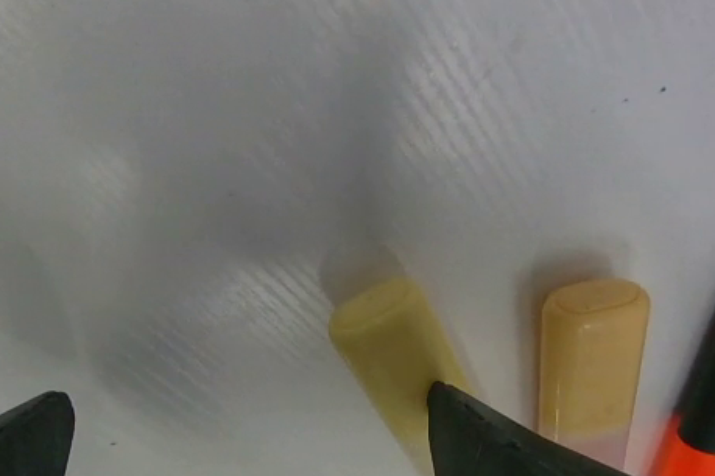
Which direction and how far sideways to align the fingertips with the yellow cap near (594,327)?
Right by 8 centimetres.
